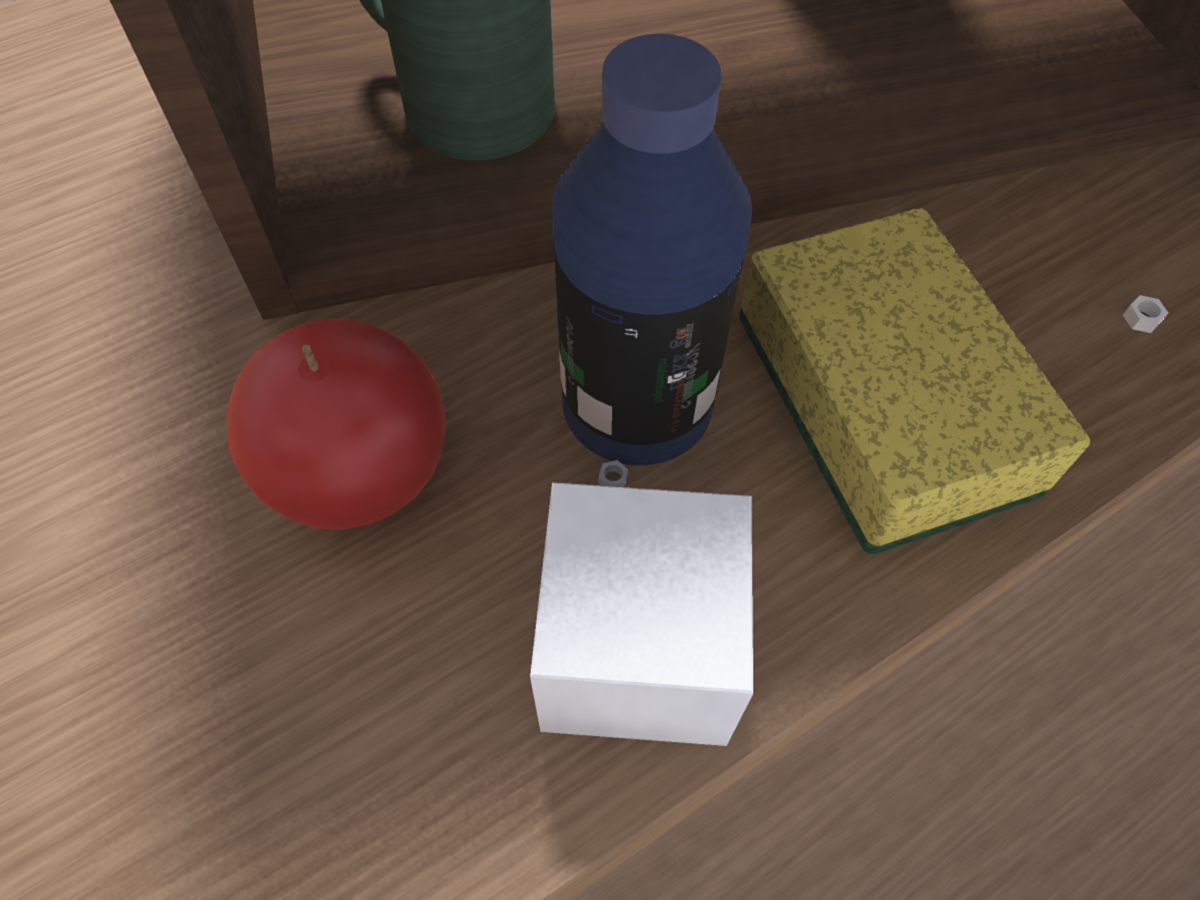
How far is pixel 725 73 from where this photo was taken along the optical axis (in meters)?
0.441

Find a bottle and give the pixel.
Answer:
(648, 255)

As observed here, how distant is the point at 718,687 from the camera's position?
0.248 m

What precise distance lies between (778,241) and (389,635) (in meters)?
0.231

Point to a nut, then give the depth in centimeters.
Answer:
[613,468], 34.6 centimeters

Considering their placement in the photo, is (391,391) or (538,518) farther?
(538,518)

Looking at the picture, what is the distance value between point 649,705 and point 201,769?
14.4 centimetres

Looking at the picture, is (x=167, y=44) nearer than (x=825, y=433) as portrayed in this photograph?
Yes

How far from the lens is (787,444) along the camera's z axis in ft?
1.164

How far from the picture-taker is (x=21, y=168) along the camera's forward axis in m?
0.426

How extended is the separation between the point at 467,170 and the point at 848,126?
171 millimetres

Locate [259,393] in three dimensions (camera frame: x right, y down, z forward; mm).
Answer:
(-105, -17, 291)

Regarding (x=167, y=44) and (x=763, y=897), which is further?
(x=763, y=897)

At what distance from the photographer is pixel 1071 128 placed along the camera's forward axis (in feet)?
1.389

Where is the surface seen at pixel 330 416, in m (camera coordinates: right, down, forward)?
(-0.082, -0.010, 0.286)

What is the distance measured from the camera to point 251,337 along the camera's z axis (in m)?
0.379

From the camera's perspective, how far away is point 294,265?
379 millimetres

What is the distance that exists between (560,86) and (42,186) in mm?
237

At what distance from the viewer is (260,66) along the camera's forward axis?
0.439 meters
